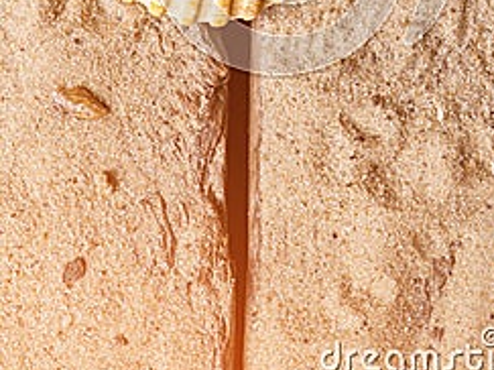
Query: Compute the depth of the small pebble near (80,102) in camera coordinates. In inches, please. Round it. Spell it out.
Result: Twenty inches
